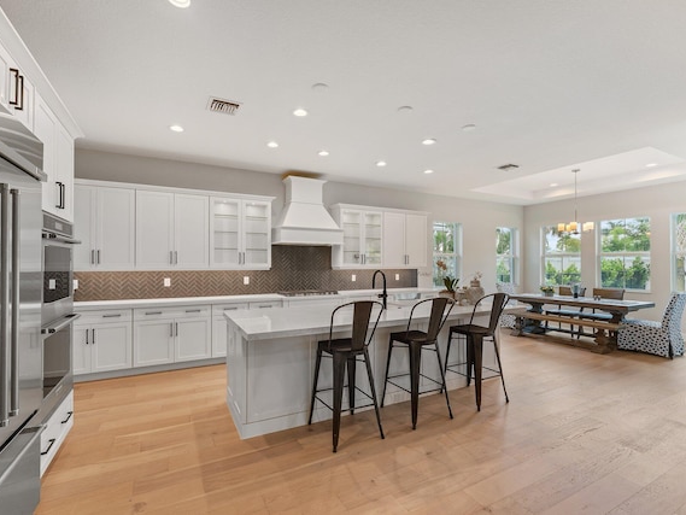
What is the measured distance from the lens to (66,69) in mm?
2594

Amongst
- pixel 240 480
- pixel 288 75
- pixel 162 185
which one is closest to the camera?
pixel 240 480

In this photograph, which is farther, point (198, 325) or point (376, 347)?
point (198, 325)

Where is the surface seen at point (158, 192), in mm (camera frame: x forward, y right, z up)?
(4648, -2441, 862)

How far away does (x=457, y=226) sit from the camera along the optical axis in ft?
26.5

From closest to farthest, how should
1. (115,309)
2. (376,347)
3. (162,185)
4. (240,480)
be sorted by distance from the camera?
(240,480) → (376,347) → (115,309) → (162,185)

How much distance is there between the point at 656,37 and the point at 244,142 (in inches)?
147

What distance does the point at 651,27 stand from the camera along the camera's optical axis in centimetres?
226

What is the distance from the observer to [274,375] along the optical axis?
2878 millimetres

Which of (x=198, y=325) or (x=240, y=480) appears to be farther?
(x=198, y=325)

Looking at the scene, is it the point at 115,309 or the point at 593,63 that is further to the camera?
the point at 115,309

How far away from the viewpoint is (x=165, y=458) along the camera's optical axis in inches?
98.5

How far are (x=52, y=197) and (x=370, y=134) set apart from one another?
9.86ft

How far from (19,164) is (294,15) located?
5.31ft

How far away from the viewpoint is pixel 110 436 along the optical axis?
2807 millimetres

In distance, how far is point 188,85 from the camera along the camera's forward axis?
9.48 feet

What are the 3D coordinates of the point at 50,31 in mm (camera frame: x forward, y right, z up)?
(2185, -1843, 1417)

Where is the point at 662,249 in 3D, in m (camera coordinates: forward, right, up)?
(6.68, 5.75, 0.15)

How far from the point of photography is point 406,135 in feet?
13.5

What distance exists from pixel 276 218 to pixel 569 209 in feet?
21.3

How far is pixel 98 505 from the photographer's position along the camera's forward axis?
2003 mm

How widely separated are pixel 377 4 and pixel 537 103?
6.64 ft

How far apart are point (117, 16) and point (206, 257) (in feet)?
10.8
